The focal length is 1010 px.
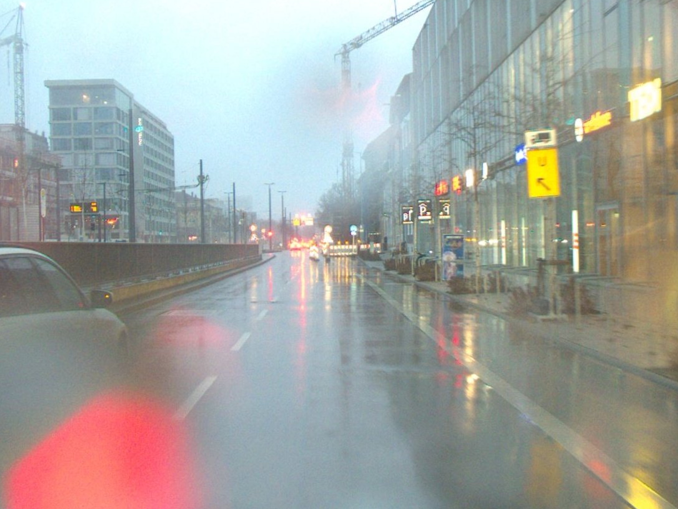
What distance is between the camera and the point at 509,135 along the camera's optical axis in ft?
64.3

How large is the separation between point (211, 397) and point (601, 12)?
40.6ft

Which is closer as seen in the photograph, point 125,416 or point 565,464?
point 125,416

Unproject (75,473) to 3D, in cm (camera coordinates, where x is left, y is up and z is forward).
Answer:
(179, -142, 688)

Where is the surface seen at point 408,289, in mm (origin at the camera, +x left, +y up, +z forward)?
(-1359, -655, 19805)

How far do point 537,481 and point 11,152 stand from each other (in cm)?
2873

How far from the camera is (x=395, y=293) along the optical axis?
65.1 ft

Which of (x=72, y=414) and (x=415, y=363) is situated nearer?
(x=72, y=414)

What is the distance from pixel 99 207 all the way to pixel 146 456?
5476cm

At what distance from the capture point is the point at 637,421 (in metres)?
19.0

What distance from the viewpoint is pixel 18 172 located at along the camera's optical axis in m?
40.8

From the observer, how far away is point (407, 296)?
1978 cm

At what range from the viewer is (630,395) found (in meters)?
19.2

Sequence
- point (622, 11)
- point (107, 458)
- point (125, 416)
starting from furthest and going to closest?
point (622, 11) > point (125, 416) > point (107, 458)

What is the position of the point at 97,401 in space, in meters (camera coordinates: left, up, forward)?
(1.93, -1.12, 8.06)

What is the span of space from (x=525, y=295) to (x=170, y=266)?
14.2 m

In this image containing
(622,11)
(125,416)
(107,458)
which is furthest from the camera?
(622,11)

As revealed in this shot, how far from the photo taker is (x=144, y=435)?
785cm

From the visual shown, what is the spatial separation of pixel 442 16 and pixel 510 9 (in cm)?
131

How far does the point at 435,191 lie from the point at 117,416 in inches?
483

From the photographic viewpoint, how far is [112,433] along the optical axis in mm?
7765

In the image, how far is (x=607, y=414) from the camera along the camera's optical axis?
19.3 m

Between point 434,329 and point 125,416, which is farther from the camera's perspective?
point 434,329
